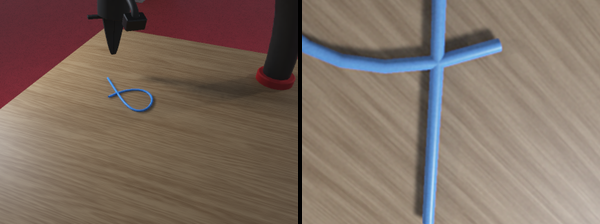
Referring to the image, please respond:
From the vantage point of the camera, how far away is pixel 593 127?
18.5 centimetres

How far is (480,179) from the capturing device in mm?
184

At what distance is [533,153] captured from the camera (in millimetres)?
184

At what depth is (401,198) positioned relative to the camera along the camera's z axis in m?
0.180

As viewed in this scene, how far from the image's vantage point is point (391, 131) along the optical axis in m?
0.170

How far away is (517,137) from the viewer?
0.180 metres

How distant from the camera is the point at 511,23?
16.5 centimetres

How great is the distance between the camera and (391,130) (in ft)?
0.558

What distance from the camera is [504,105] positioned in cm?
17.5
